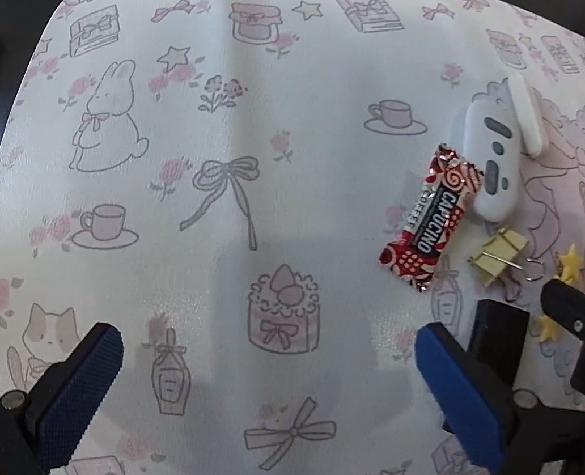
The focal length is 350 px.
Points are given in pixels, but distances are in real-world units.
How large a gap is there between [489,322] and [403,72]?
14.3 cm

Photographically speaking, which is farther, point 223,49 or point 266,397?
point 223,49

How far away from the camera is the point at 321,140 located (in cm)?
16.5

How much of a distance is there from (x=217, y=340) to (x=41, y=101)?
0.565 ft

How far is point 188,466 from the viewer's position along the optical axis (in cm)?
12.9

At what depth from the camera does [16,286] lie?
0.136 metres

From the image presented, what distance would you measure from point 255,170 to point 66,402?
123 mm

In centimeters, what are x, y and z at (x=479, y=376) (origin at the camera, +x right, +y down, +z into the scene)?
(5.1, 3.7, 7.9)

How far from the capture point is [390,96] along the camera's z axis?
0.574ft

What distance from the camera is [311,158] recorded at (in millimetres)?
163

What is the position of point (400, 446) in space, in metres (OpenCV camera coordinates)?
(0.052, 0.099, 0.138)

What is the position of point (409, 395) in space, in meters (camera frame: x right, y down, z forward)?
(0.055, 0.073, 0.144)

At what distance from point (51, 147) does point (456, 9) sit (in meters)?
0.287

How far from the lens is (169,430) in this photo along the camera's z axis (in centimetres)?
13.2

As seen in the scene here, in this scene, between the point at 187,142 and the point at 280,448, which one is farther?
the point at 187,142

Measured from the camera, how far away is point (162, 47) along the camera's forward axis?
170 mm

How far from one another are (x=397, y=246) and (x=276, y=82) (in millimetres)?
103

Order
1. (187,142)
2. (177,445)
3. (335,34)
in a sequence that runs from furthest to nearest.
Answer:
(335,34) → (187,142) → (177,445)

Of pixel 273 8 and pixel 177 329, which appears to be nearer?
pixel 177 329

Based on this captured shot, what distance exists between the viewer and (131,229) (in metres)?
0.148

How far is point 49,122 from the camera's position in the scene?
0.509ft

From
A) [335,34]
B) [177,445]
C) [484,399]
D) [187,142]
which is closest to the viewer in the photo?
[484,399]

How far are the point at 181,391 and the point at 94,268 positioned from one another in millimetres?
69
